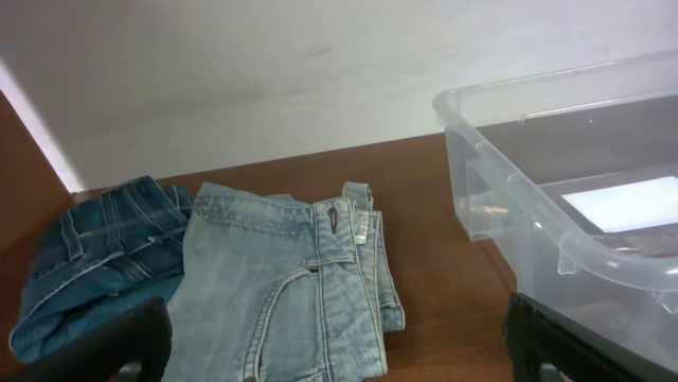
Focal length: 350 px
Operator: How much reach is still needed along the approach axis to get level with the container at (561, 137)?
Robot: 306 millimeters
Operator: What's the spacing between the jaw tips and the jeans at (277, 307)?
Robot: 202 millimeters
